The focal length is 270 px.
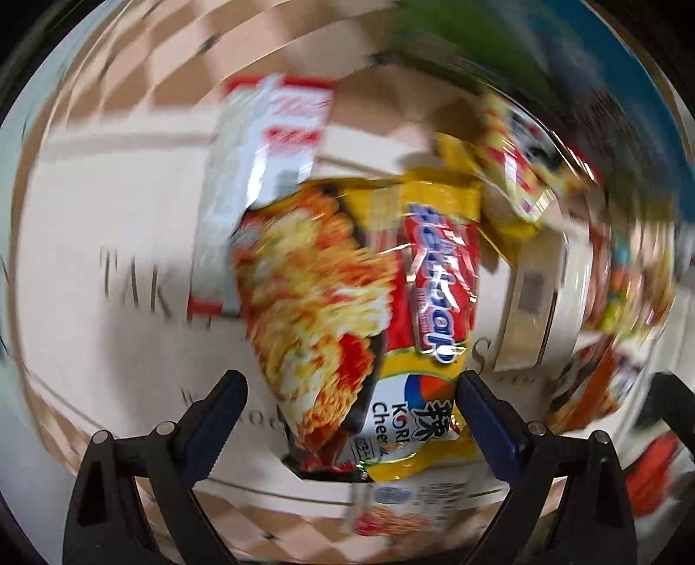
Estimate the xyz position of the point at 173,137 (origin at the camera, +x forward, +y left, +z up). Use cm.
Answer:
(11.6, 10.8, 9.9)

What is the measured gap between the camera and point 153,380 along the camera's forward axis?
0.132 metres

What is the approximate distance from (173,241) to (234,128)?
0.074 m

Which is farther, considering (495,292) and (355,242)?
(495,292)

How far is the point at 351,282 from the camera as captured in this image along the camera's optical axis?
0.339ft

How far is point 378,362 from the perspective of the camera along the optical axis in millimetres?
104

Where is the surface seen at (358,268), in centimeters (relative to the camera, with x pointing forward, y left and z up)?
(10.4, -0.4, 1.2)

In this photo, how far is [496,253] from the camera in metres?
0.151

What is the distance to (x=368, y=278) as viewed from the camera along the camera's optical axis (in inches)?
4.09

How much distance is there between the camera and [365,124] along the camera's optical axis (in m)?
0.133

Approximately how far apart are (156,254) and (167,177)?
0.047 meters

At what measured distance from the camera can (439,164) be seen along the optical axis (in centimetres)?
14.2

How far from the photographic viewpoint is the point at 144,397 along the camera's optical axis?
0.132 metres

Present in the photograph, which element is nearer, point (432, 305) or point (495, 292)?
point (432, 305)

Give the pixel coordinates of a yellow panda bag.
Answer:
(517,152)

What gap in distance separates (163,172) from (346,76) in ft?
0.420

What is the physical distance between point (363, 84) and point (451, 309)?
14.6 centimetres
